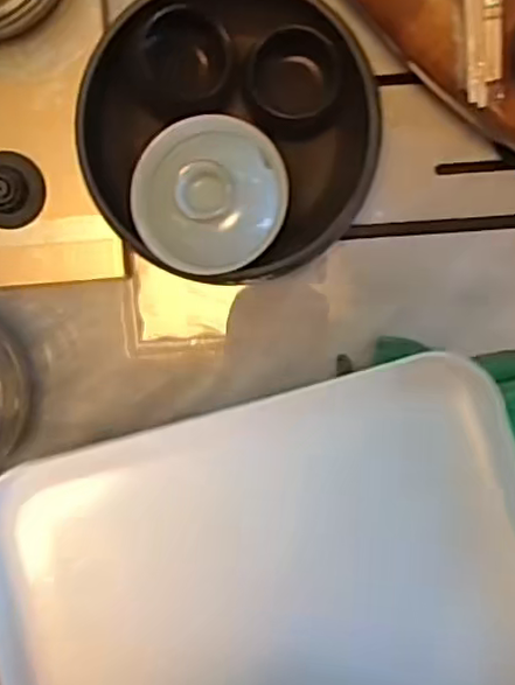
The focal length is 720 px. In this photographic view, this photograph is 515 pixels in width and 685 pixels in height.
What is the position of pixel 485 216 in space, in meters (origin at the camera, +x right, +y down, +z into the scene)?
(0.160, -0.089, 0.516)

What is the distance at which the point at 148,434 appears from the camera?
0.448m

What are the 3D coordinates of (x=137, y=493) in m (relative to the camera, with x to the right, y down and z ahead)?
(-0.076, 0.094, 0.451)

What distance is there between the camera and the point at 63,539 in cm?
43.6

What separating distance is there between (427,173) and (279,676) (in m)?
0.356

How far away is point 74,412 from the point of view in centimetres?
53.1

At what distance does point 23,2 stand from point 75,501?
1.075 feet

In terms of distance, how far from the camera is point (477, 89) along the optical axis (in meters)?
0.429

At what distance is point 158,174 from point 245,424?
6.50 inches

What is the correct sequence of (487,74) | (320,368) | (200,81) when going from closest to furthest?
(487,74) → (200,81) → (320,368)

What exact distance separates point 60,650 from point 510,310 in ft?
1.232

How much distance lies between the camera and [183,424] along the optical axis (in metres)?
0.454

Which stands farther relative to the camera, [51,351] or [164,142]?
[51,351]

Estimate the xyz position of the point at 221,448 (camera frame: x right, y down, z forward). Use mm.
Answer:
(-24, 68, 464)

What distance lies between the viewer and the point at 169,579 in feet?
1.515

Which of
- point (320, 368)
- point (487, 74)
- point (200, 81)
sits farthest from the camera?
point (320, 368)

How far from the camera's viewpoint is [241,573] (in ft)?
1.547

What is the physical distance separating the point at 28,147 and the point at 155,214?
0.444 ft

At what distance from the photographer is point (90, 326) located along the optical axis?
530 mm

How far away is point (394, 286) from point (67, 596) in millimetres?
302

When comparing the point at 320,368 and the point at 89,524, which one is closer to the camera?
the point at 89,524

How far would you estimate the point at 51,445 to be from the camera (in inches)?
21.01

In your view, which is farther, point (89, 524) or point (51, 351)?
point (51, 351)
